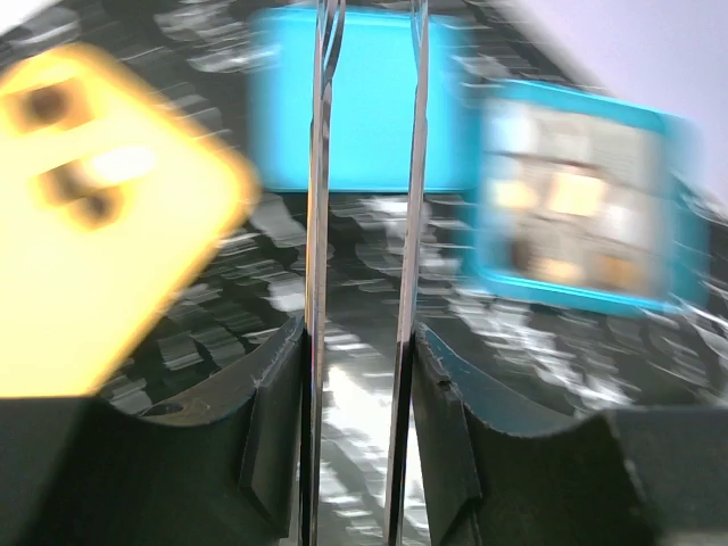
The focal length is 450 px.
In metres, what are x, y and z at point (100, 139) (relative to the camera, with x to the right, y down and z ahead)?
(-0.226, -0.118, 0.375)

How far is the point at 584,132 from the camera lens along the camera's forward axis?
0.42m

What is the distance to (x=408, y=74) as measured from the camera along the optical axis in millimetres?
437

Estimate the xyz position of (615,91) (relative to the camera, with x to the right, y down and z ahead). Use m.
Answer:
(0.269, -0.199, 0.471)

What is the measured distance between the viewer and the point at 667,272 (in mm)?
399

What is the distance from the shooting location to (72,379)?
0.34 metres

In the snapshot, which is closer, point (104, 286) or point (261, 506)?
point (261, 506)

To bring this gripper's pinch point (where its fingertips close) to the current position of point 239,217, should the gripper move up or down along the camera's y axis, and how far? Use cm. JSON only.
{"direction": "up", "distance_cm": 7.1}

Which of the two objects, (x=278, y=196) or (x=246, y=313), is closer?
(x=246, y=313)

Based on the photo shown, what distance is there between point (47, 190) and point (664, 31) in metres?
0.65

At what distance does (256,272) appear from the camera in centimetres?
37.7

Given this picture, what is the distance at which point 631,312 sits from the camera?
0.40 metres

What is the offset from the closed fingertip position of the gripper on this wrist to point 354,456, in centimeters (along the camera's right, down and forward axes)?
(-0.7, 12.7, 21.1)

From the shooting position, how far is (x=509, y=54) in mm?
462

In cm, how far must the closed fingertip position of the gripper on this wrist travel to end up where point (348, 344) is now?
23.2

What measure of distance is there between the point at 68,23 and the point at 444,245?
1.293ft

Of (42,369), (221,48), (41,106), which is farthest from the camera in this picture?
(221,48)

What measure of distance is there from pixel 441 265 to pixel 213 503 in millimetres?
357

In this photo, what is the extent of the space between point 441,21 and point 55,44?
0.36m

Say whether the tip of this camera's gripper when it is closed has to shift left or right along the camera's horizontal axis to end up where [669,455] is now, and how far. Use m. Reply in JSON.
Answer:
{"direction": "right", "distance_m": 0.024}

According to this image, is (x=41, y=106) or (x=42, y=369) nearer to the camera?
(x=42, y=369)

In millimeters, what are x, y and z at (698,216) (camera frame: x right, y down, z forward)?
(348, -63, 458)

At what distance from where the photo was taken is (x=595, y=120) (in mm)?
422

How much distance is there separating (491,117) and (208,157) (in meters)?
0.27

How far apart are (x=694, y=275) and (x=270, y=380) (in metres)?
0.50

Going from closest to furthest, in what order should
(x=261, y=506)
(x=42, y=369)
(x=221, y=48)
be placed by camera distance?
(x=261, y=506)
(x=42, y=369)
(x=221, y=48)

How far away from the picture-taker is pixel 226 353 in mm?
361
